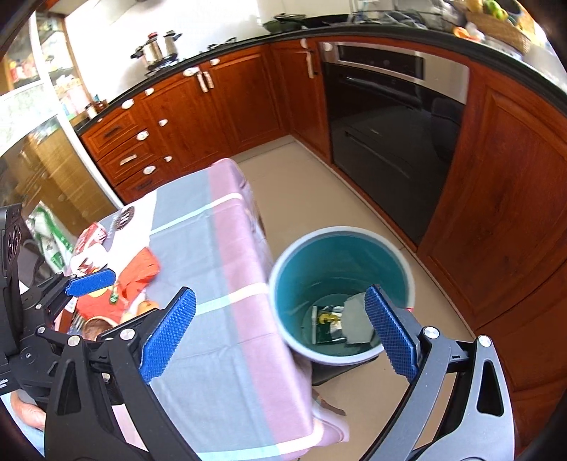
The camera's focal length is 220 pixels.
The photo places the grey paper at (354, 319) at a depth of 18.2 inches.
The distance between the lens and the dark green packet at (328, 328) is 19.4 inches.
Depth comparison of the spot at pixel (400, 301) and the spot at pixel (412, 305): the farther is the spot at pixel (400, 301).
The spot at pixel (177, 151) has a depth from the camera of 45.9 inches.
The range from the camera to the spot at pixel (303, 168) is 48.7 inches.
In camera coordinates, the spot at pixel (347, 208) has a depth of 38.5 inches.
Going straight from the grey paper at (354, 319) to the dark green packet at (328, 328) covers 2.9 inches.
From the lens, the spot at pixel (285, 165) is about 50.8 inches away.
